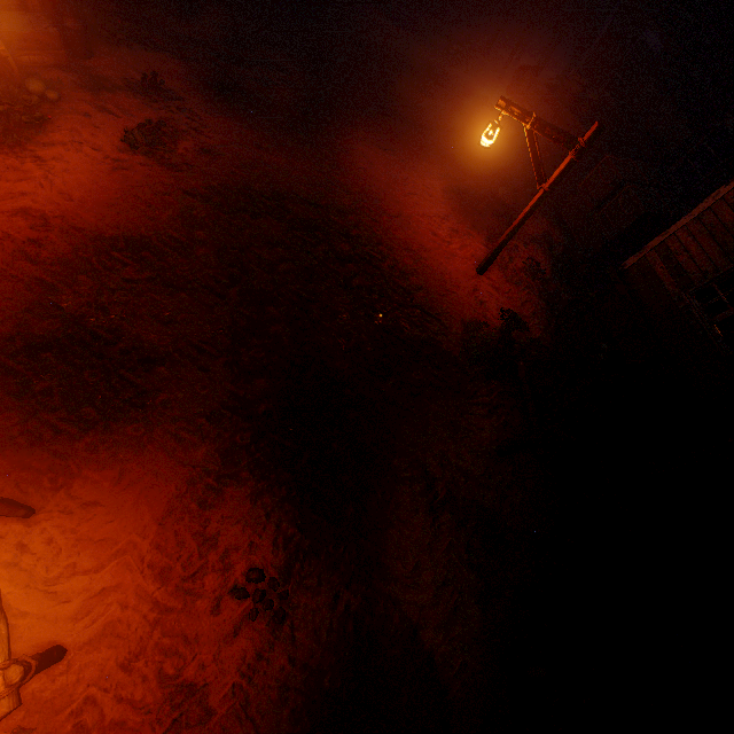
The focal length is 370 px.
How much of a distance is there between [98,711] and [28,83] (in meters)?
9.87

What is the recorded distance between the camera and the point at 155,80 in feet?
26.6

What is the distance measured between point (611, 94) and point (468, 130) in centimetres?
455

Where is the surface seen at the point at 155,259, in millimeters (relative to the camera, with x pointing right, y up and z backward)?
(-3538, 1793, -6137)

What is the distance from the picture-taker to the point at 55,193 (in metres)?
6.14

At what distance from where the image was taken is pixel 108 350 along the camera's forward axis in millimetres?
5250

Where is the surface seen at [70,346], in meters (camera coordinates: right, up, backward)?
(-4.13, 0.28, -5.11)

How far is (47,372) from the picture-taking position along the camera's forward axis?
4.89 m

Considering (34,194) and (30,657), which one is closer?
(30,657)

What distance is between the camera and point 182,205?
6.81m

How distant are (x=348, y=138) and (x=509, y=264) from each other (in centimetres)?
522

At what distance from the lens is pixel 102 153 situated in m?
6.84

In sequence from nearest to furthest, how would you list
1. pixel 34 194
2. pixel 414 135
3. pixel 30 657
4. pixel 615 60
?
pixel 30 657, pixel 34 194, pixel 414 135, pixel 615 60

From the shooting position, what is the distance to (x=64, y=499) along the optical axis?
14.2 feet

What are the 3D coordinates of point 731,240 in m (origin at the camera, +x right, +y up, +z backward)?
(6.43, 2.24, -6.48)

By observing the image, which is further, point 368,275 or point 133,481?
point 368,275

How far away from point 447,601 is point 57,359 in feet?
20.6

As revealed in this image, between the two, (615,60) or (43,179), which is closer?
(43,179)

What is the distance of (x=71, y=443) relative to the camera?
4.60 metres

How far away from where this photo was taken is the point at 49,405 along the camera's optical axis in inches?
186

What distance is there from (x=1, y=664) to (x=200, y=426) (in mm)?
2759

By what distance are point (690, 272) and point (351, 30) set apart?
41.8 feet

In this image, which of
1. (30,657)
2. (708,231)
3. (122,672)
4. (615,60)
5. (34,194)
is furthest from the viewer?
(615,60)
